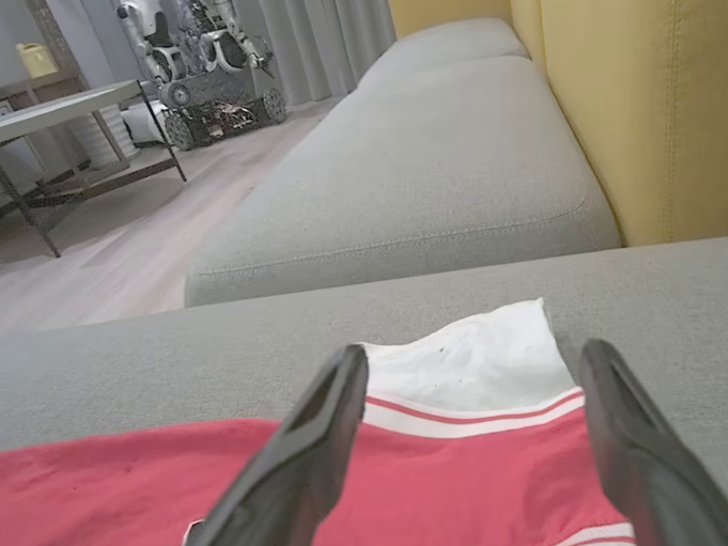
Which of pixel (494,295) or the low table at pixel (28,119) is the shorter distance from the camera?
pixel (494,295)

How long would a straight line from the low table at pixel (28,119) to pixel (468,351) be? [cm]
218.7 cm

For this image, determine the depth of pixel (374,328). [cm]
38.8 cm

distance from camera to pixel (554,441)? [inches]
9.1 in

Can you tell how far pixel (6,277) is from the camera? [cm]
210.6 cm

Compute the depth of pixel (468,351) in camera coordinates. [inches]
11.6 in

